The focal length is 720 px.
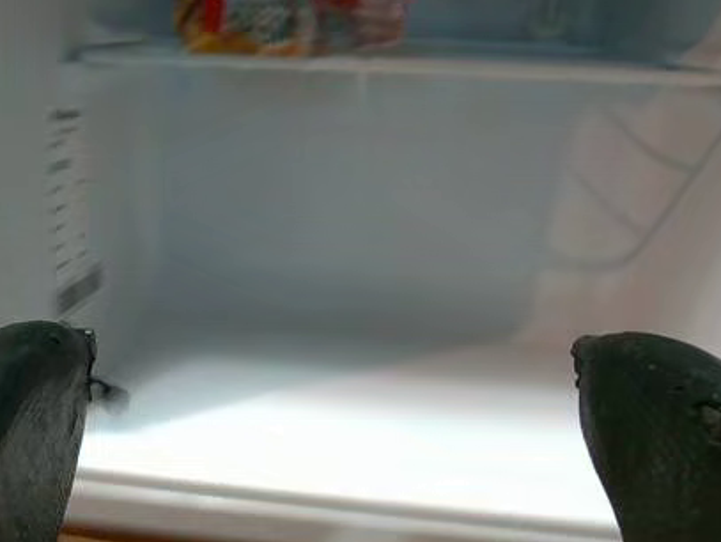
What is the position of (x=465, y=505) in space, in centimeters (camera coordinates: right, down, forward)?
(4.8, 11.0, 34.2)

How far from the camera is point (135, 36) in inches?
17.12

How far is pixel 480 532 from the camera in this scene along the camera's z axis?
0.34 m

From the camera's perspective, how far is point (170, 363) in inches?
17.25

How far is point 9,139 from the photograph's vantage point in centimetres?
31.0

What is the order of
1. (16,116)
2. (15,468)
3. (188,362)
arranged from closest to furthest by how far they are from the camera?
(15,468) → (16,116) → (188,362)

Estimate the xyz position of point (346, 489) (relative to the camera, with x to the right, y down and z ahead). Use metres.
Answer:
(-0.007, 0.105, 0.346)

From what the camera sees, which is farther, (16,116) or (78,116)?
(78,116)

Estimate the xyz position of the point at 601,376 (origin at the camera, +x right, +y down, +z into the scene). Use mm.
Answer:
(31, 14, 98)

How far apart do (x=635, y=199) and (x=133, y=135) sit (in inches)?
12.59

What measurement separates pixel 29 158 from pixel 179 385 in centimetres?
16.0

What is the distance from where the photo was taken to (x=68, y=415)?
8.7 cm

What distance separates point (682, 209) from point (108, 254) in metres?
0.34

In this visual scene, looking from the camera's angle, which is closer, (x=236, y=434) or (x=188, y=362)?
(x=236, y=434)

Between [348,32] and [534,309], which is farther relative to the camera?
[534,309]

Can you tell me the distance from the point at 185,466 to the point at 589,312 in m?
0.29

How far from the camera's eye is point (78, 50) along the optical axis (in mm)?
368

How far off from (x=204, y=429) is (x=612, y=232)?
0.962 ft

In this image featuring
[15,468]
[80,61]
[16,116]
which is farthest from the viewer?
[80,61]

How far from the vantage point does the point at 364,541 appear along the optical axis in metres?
0.34

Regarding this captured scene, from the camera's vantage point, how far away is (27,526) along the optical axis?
7.3 cm

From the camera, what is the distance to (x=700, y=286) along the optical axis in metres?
0.41

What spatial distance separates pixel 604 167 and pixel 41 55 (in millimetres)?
342
